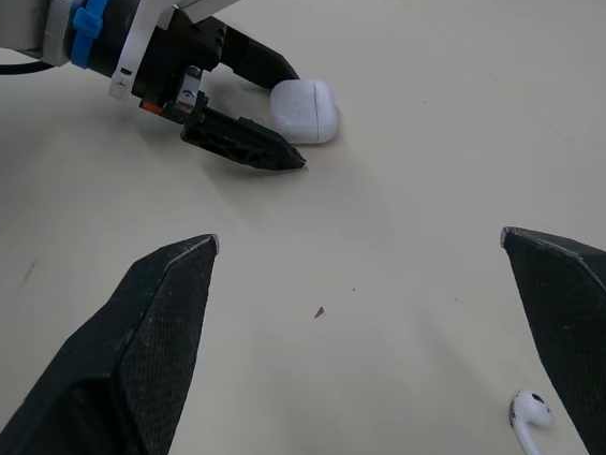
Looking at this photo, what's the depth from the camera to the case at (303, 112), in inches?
11.0 in

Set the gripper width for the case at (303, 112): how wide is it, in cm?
4.5 cm

